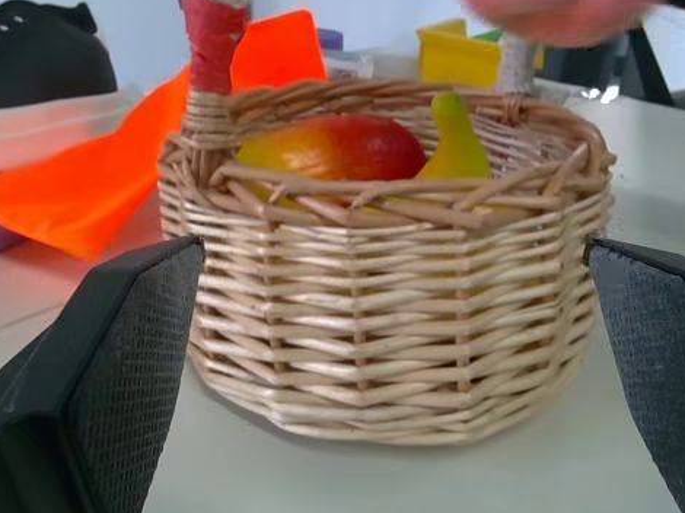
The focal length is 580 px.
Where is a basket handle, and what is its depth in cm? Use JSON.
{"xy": [216, 3], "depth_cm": 18.2}
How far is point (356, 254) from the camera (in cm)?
17.9
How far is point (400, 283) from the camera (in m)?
0.185
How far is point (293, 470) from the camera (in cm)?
21.2
